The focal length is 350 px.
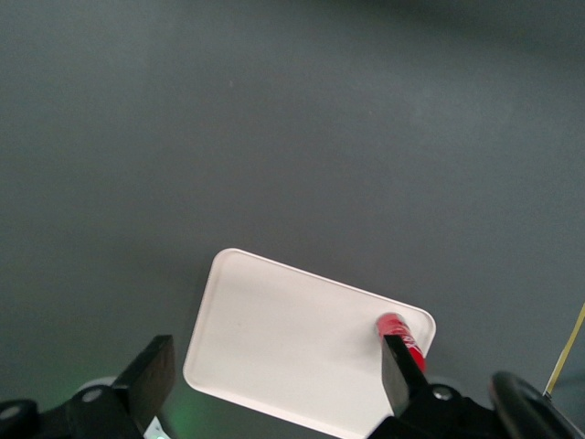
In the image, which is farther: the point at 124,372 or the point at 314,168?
the point at 314,168

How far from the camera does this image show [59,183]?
56.2cm

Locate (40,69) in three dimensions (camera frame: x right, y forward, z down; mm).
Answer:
(-395, 539, -233)

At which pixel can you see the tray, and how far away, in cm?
[274, 339], 57.9 cm

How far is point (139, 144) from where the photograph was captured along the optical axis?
21.55 inches

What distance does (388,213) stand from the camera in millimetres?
545

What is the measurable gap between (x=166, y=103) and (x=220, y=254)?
248 mm

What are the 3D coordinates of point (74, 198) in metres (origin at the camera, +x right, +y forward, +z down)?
(-0.359, 0.565, -0.034)

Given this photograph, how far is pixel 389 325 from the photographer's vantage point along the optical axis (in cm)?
53.7

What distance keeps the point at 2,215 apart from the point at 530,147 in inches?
33.17

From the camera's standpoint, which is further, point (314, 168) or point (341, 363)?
point (341, 363)

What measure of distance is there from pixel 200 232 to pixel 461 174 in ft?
1.358

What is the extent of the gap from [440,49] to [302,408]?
606mm

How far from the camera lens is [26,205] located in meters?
0.570

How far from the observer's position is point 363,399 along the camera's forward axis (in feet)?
1.925

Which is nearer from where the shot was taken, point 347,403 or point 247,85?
point 247,85

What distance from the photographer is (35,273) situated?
586 mm

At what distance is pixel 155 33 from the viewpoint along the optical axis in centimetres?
52.3
